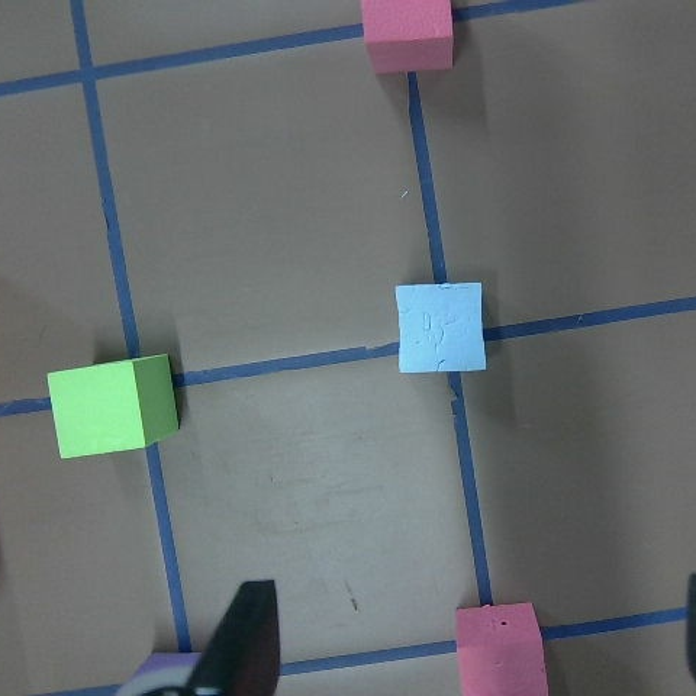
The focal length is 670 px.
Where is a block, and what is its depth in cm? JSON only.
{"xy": [113, 406], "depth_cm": 45.9}
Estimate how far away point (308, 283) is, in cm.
50.2
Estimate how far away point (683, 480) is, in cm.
50.5
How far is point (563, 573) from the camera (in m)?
0.512
